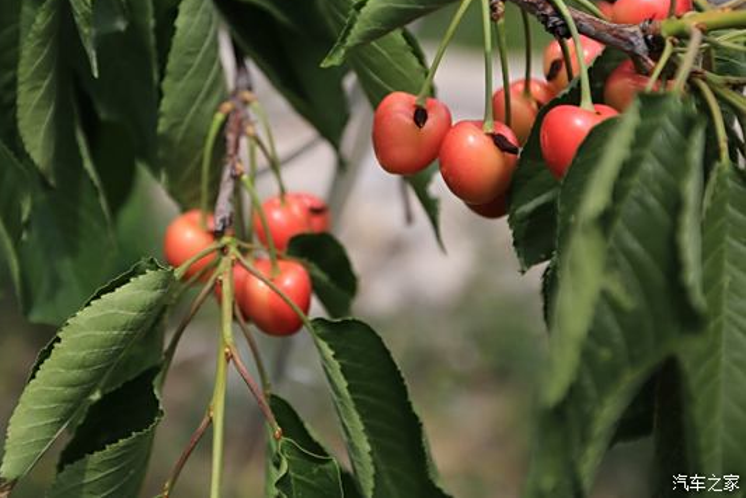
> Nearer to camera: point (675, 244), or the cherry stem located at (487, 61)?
point (675, 244)
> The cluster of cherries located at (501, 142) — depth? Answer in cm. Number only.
40.0
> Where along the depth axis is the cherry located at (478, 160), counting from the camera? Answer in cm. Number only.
39.6
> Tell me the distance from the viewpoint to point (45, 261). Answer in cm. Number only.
49.3
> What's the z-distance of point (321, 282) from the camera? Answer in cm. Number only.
47.6
